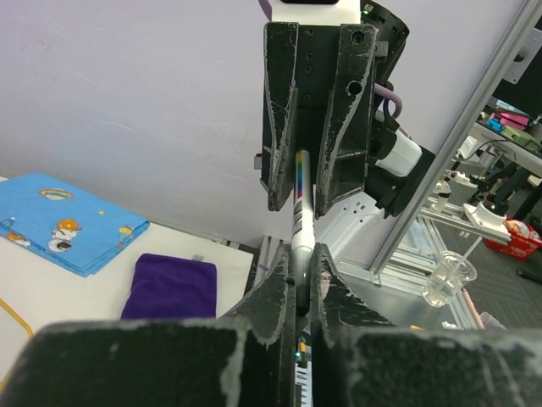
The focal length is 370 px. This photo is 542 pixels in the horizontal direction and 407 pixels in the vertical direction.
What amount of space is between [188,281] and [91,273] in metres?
0.165

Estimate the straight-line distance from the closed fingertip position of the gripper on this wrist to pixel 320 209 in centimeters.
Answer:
3.1

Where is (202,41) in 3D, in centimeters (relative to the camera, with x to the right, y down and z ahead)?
(-12.5, -30.3, 69.9)

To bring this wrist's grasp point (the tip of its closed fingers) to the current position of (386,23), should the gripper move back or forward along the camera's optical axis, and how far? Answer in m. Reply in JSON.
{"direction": "forward", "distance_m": 0.133}

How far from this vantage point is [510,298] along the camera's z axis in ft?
8.199

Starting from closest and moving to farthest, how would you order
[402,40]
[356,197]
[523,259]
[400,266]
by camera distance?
[402,40] → [356,197] → [400,266] → [523,259]

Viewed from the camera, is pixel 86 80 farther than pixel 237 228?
No

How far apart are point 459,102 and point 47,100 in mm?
832

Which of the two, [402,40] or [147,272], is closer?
[402,40]

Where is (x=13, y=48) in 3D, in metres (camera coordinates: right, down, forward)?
(-0.484, -0.293, 0.746)

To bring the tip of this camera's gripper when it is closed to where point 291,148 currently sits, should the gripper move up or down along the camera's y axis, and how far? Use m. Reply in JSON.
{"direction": "up", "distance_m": 0.048}

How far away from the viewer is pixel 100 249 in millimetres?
714

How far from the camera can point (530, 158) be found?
865 mm

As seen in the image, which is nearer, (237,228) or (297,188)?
(297,188)

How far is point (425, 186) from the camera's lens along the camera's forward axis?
30.70 inches

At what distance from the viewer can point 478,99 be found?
2.191 ft

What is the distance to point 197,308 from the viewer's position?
0.662m

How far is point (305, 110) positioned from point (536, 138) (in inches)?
182.13

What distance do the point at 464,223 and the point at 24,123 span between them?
133.7 cm

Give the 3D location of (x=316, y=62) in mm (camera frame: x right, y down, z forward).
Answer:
(28, -87, 225)

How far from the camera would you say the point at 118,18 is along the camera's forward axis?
0.696 meters

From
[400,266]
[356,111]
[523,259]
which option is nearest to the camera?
[356,111]

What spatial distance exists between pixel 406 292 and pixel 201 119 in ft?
2.082

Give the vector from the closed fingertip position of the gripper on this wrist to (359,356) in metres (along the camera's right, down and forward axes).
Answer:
(-0.006, -0.005, -0.116)

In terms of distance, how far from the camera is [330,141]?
0.185 m

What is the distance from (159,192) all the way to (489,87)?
73.4 cm

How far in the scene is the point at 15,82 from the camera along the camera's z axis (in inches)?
30.72
